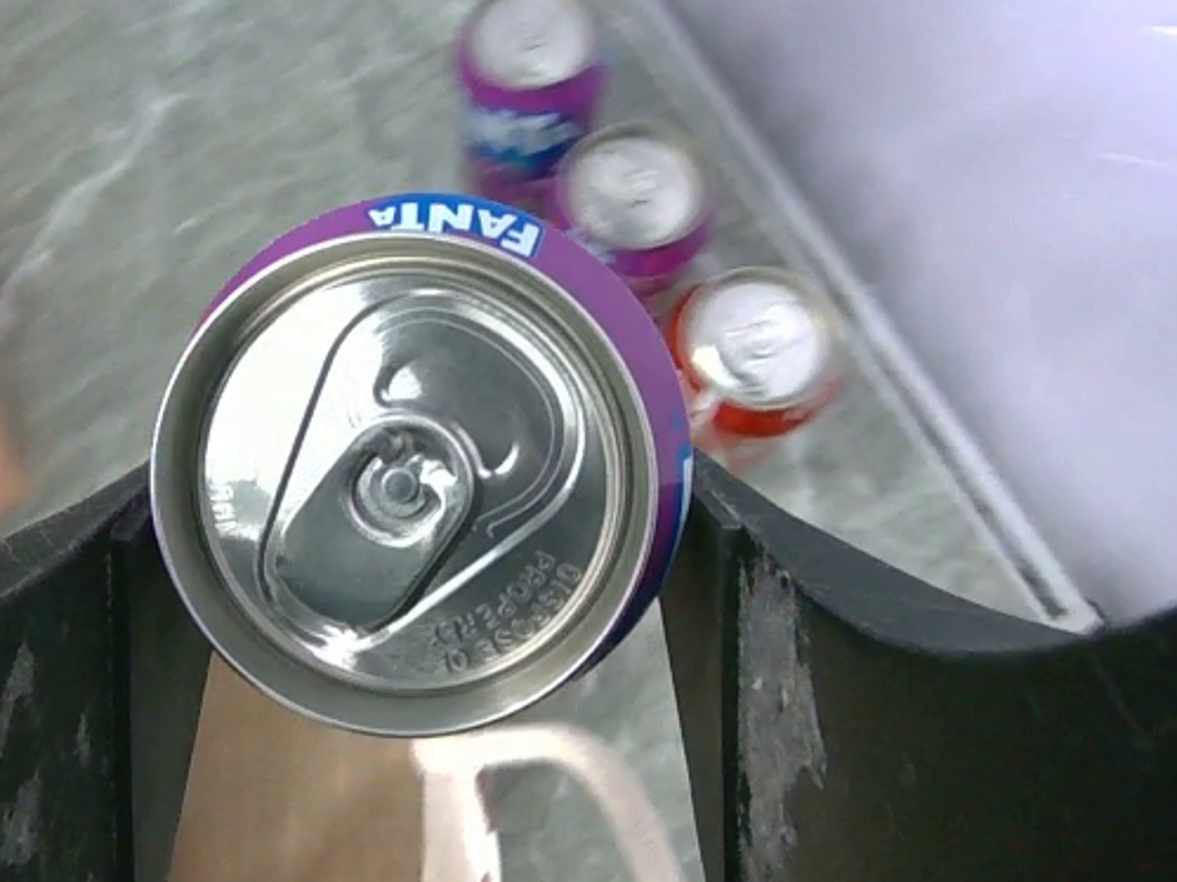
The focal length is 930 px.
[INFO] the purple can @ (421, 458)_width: 6 centimeters
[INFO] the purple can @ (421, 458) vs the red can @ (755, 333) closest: the purple can
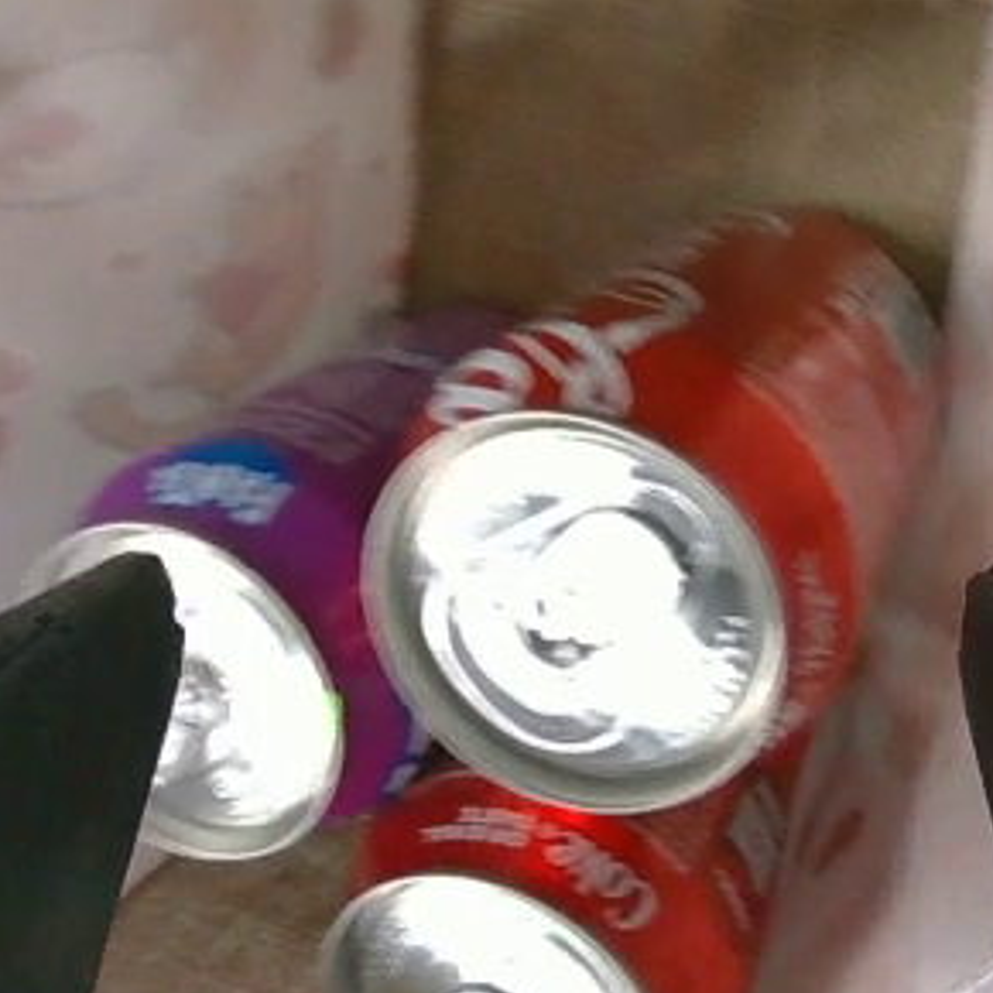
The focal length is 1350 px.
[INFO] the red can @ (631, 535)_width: 6 centimeters
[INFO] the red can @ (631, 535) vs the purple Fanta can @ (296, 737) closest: the red can
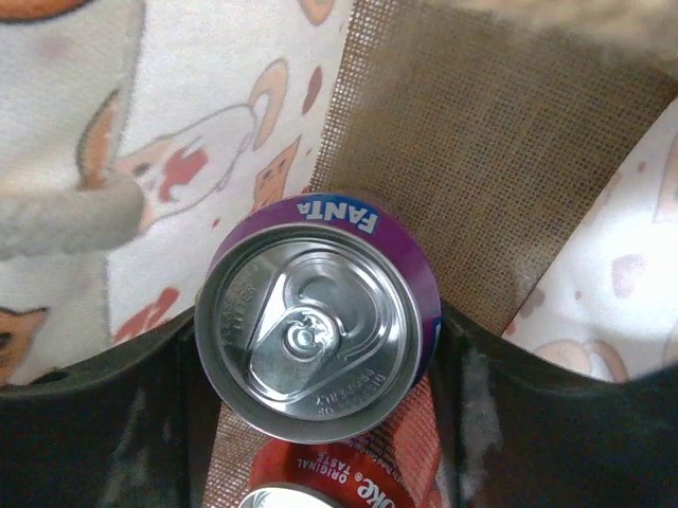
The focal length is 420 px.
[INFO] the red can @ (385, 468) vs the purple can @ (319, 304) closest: the purple can
